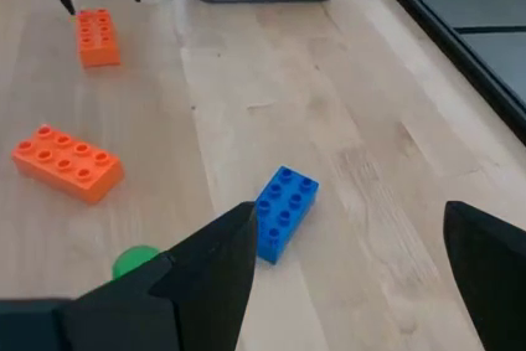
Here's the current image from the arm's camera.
For a person facing the camera, which one is on their right, the blue block at pixel column 285, row 201 or the orange block at pixel column 53, row 156?
[A] the orange block [B] the blue block
Answer:
[A] the orange block
A vertical partition drawn in the image halfway between the blue block at pixel column 285, row 201 and the orange block at pixel column 53, row 156 splits the picture in two. Which part holds the blue block at pixel column 285, row 201: right or left?
[A] right [B] left
Answer:
[A] right
